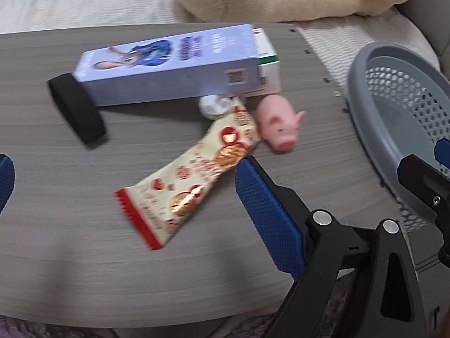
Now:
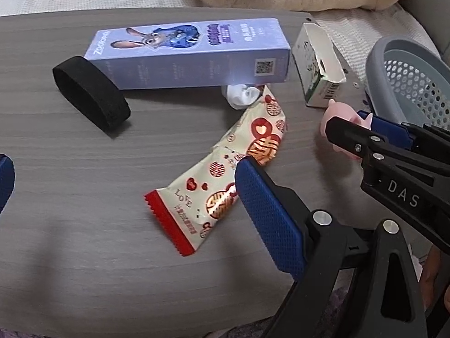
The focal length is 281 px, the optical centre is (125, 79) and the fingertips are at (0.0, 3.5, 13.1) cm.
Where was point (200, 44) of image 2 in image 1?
[171, 60]
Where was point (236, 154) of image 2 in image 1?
[202, 160]
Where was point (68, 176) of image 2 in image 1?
[54, 180]
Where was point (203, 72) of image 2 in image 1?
[177, 86]
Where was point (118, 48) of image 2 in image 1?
[98, 70]
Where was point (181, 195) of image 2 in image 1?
[148, 194]
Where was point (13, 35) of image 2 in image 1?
[8, 53]
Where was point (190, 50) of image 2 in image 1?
[161, 67]
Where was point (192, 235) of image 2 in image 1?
[157, 231]
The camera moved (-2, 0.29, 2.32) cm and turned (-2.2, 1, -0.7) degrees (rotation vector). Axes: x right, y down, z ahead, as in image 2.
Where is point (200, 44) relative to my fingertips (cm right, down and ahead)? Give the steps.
Match in image 1: (171, 60)
Lens distortion: small
With the camera's turn undone = (171, 60) rotated by (2.2, -1, 0.7) degrees = (166, 50)
Parallax in x = 166 - 200 = -34 px
Pixels from centre = 166 - 125 = 41 px
Depth = (focal length * move right - pixels from centre * move ahead) / parallax = (281 * (-2) - 41 * 2.32) / (-34) = (-562 - 95.12) / (-34) = -657.12 / (-34) = 19.3 cm
Right of the camera = (x - centre x) * depth / focal length = (200 - 125) * 19.3 / 281 = 5.2 cm
Down from the camera = (y - centre y) * depth / focal length = (44 - 79) * 19.3 / 281 = -2.4 cm
Offset = (right, down, depth) - fingertips = (5.2, -2.4, 19.3) - (0.0, 3.5, 13.1) = (5.2, -5.9, 6.2) cm
Between the fingers? no
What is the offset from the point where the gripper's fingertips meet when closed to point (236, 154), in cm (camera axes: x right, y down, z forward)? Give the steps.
Match in image 1: (202, 160)
Lens distortion: too large to triangulate
Depth ~ 15.4 cm
Right of the camera ~ 6.6 cm
Down from the camera ~ 4.5 cm
Offset = (right, down, depth) - fingertips = (6.6, 4.5, 15.4) - (0.0, 3.5, 13.1) = (6.6, 1.0, 2.3) cm
Between the fingers? no
